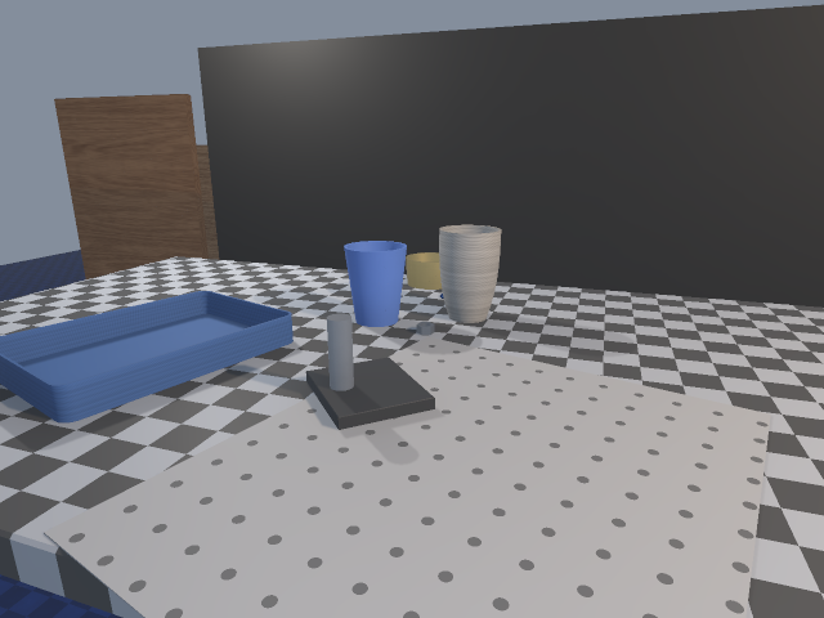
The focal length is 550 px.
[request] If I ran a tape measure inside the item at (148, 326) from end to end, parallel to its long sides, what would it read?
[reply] ~20.4 cm
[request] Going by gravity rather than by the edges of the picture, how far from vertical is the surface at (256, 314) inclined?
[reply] ~0°
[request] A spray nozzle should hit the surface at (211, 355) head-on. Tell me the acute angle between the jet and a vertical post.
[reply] ~90°
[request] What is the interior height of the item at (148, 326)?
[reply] ~2.6 cm
